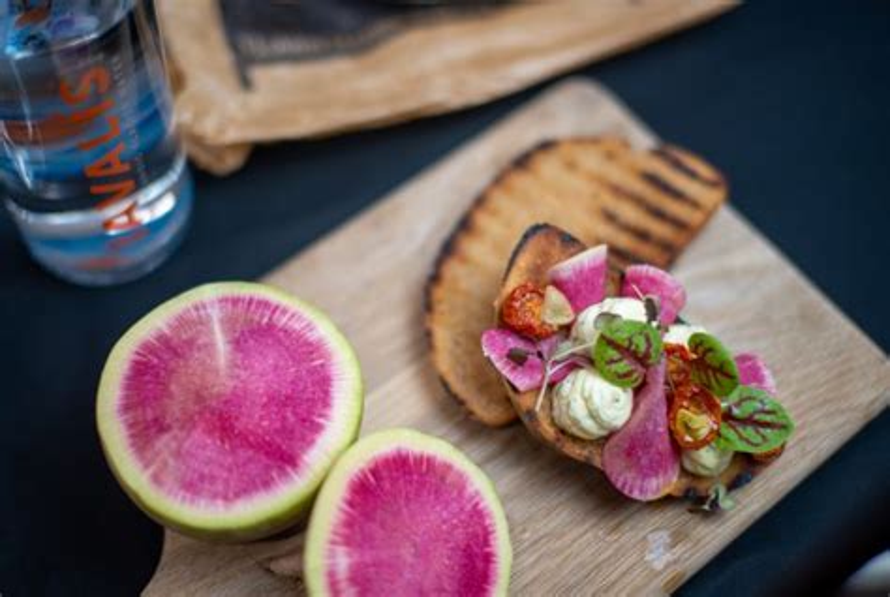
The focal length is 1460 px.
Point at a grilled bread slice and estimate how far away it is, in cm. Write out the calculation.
Pixel: (577, 205)
Opposite edges: (430, 336), (678, 149)
Size in the image = sqrt((678 - 430)^2 + (336 - 149)^2) = 311 px
Physical size: about 12.5 cm
Distance from the camera = focal length * physical size / size in the image = 1460 * 12.5 / 311 = 58.7 cm
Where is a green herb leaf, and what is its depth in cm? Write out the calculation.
Pixel: (753, 421)
Opposite edges: (723, 417), (793, 427)
Size in the image = sqrt((793 - 723)^2 + (427 - 417)^2) = 71 px
Physical size: about 2.4 cm
Distance from the camera = focal length * physical size / size in the image = 1460 * 2.4 / 71 = 49.4 cm
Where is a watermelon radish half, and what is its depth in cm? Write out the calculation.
Pixel: (228, 410)
Opposite edges: (122, 485), (338, 331)
Size in the image = sqrt((338 - 122)^2 + (485 - 331)^2) = 265 px
Physical size: about 8.7 cm
Distance from the camera = focal length * physical size / size in the image = 1460 * 8.7 / 265 = 47.9 cm
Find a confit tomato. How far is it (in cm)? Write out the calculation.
Pixel: (693, 415)
Opposite edges: (690, 383), (697, 449)
Size in the image = sqrt((697 - 690)^2 + (449 - 383)^2) = 66 px
Physical size: about 2.3 cm
Distance from the camera = focal length * physical size / size in the image = 1460 * 2.3 / 66 = 50.9 cm
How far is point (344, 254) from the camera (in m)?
0.579
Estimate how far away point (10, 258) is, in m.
0.585
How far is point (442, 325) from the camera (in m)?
0.556
